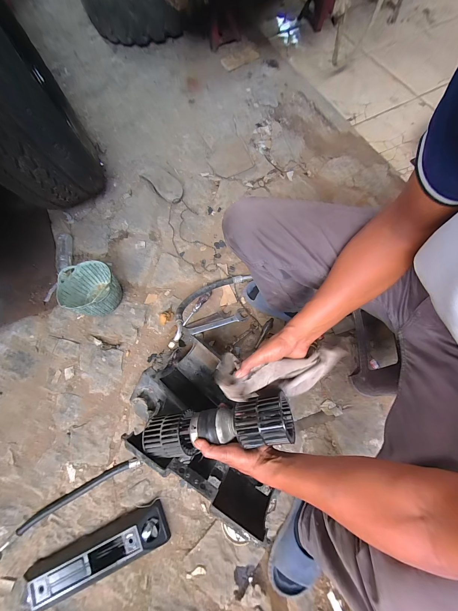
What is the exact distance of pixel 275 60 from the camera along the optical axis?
117.3cm

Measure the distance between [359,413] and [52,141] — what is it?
3.812ft

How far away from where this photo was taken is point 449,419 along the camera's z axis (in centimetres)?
31.6

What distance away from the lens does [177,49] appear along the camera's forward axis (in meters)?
1.16

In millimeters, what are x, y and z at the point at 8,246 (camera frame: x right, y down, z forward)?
(-972, -259, 1028)

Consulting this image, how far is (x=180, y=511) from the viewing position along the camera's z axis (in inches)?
27.23

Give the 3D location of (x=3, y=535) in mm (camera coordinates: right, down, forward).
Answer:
(-655, 666, 678)

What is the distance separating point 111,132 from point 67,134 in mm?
521

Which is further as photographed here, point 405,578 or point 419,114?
point 419,114

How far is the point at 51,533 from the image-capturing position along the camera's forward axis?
0.68 metres

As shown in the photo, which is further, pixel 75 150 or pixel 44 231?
pixel 44 231

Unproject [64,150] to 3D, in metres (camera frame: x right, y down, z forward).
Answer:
(-0.465, -0.438, 0.662)

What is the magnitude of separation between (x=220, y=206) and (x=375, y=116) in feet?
2.86

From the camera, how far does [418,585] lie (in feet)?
0.80

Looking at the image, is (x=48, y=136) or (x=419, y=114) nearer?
(x=48, y=136)

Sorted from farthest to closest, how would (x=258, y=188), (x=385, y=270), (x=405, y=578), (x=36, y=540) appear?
(x=258, y=188), (x=36, y=540), (x=385, y=270), (x=405, y=578)

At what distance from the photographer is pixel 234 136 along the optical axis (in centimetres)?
109.7

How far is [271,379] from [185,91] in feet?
4.68

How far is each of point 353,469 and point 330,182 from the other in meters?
1.05

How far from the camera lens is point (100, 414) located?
0.78 m

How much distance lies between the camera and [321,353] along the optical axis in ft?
1.44

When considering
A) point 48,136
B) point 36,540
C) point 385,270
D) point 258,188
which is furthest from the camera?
point 258,188

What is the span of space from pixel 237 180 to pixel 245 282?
494 millimetres
